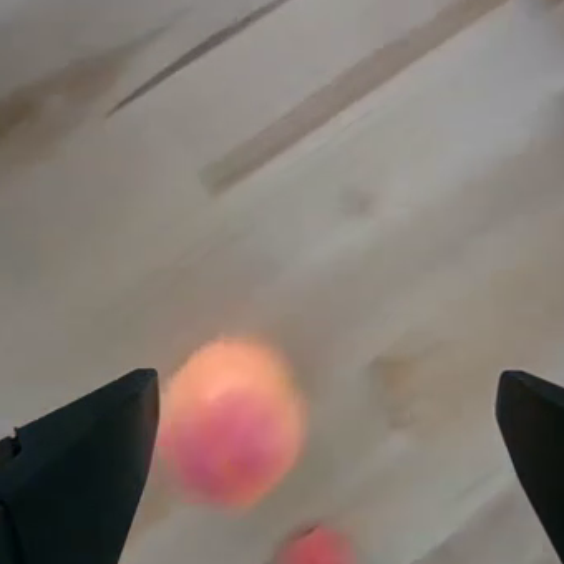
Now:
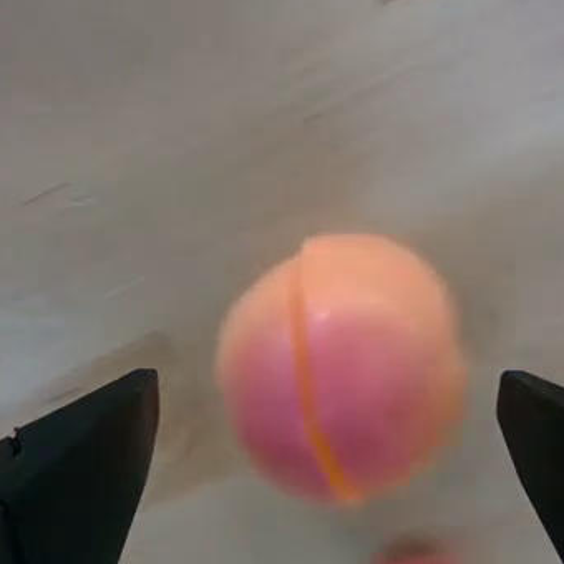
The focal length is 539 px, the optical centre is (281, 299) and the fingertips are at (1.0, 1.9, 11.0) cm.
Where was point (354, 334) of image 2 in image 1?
[228, 403]
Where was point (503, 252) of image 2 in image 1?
[314, 326]
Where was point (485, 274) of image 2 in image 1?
[308, 341]
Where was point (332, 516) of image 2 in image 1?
[243, 521]
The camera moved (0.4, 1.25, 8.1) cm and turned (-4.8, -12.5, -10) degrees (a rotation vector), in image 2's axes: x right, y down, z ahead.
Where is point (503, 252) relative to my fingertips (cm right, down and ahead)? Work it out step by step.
In image 1: (314, 326)
Lens distortion: small
Corrected for the turn = (314, 326) rotated by (4.8, 12.5, 10) degrees = (433, 297)
Shift in x = 433 - 503 = -70 px
Pixels from centre = 433 - 281 = 152 px
Depth = (focal length * move right - pixels from centre * move ahead) / shift = (539 * 0.4 - 152 * 8.1) / (-70) = (215.6 - 1231.2) / (-70) = -1015.6 / (-70) = 14.5 cm
Right of the camera = (x - centre x) * depth / focal length = (503 - 281) * 14.5 / 539 = 6.0 cm
Down from the camera = (y - centre y) * depth / focal length = (252 - 299) * 14.5 / 539 = -1.3 cm
Offset = (right, down, depth) - fingertips = (6.0, -1.3, 14.5) - (1.0, 1.9, 11.0) = (5.0, -3.2, 3.5) cm
Between the fingers? no
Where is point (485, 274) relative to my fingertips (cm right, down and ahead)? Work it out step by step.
In image 1: (308, 341)
Lens distortion: small
Corrected for the turn = (308, 341) rotated by (4.8, 12.5, 10) degrees = (424, 311)
Shift in x = 424 - 485 = -61 px
Pixels from centre = 424 - 281 = 143 px
Depth = (focal length * move right - pixels from centre * move ahead) / shift = (539 * 0.4 - 143 * 8.1) / (-61) = (215.6 - 1158.3) / (-61) = -942.7 / (-61) = 15.5 cm
Right of the camera = (x - centre x) * depth / focal length = (485 - 281) * 15.5 / 539 = 5.9 cm
Down from the camera = (y - centre y) * depth / focal length = (274 - 299) * 15.5 / 539 = -0.7 cm
Offset = (right, down, depth) - fingertips = (5.9, -0.7, 15.5) - (1.0, 1.9, 11.0) = (4.9, -2.6, 4.5) cm
Between the fingers? no
